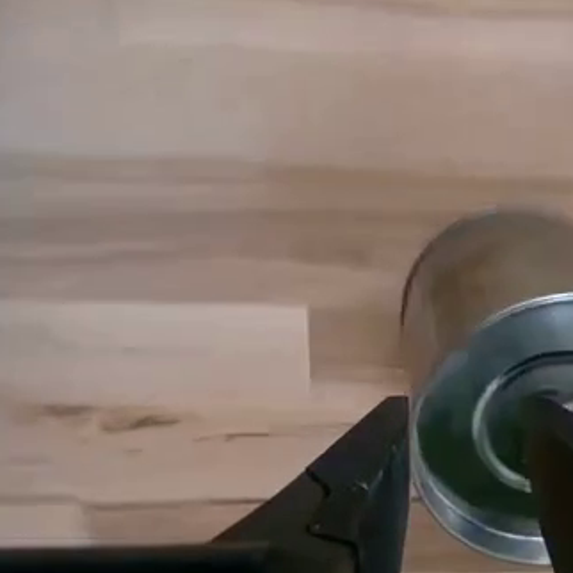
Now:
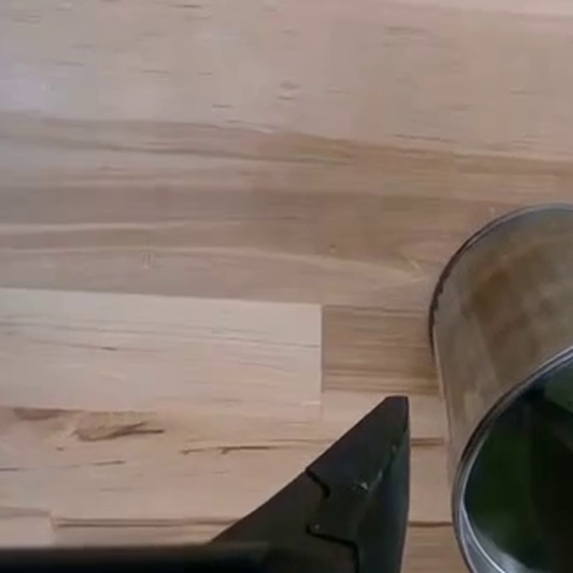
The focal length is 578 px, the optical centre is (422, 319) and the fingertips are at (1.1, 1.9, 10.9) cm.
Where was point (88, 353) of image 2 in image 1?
[109, 354]
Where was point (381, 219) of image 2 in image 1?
[357, 230]
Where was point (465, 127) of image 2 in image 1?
[424, 150]
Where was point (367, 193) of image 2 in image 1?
[344, 208]
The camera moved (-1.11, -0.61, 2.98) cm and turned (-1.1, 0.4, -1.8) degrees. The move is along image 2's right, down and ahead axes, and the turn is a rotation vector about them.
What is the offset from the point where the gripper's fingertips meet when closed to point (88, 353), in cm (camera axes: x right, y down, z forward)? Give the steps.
Match in image 1: (109, 354)
Lens distortion: small
Without the rotation = (109, 354) rotated by (1.1, -0.4, 1.8) degrees = (103, 333)
Disparity in y = 333 - 353 = -20 px
Pixels from centre = 333 - 319 = 14 px
Depth = (focal length * move down - pixels from centre * move ahead) / disparity = (578 * (-0.61) - 14 * 2.98) / (-20) = (-352.58 - 41.72) / (-20) = -394.3 / (-20) = 19.7 cm
Right of the camera ≈ -11.5 cm
Down from the camera ≈ 1.2 cm
Offset = (right, down, depth) - fingertips = (-11.5, 1.2, 19.7) - (1.1, 1.9, 10.9) = (-12.6, -0.7, 8.8) cm
If I closed now, would that point be between the fingertips? no
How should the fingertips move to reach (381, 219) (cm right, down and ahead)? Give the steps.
Match in image 1: (357, 230)
Lens distortion: small
Without the rotation = (357, 230) rotated by (1.1, -0.4, 1.8) degrees = (356, 216)
Disparity in x = 356 - 381 = -25 px
Pixels from centre = 356 - 422 = -66 px
Depth = (focal length * move right - pixels from centre * move ahead) / disparity = (578 * (-1.11) - (-66) * 2.98) / (-25) = (-641.58 - (-196.68)) / (-25) = -444.9 / (-25) = 17.8 cm
Right of the camera = (x - centre x) * depth / focal length = (381 - 422) * 17.8 / 578 = -1.3 cm
Down from the camera = (y - centre y) * depth / focal length = (219 - 319) * 17.8 / 578 = -3.1 cm
Offset = (right, down, depth) - fingertips = (-1.3, -3.1, 17.8) - (1.1, 1.9, 10.9) = (-2.4, -5.0, 6.9) cm
If I closed now, would that point be between the fingertips? no
